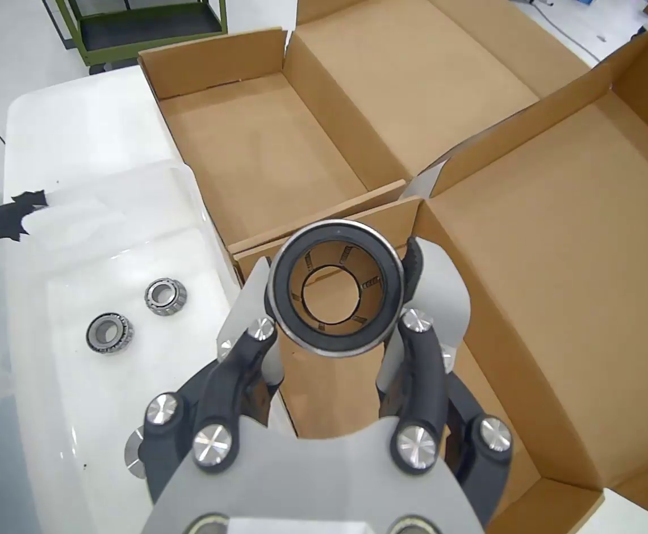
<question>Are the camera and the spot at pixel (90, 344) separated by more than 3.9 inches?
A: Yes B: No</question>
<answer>A: Yes</answer>
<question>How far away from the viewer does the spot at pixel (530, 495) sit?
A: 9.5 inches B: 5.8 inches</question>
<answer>A: 9.5 inches</answer>
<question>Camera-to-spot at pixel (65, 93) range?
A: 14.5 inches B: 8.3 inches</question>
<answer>A: 14.5 inches</answer>
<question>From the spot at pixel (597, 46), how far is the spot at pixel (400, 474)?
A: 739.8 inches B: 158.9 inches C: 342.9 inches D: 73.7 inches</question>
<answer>B: 158.9 inches</answer>
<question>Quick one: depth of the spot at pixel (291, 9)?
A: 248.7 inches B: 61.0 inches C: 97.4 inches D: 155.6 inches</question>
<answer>B: 61.0 inches</answer>
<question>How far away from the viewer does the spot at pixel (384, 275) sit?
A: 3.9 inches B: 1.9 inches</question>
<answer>A: 3.9 inches</answer>
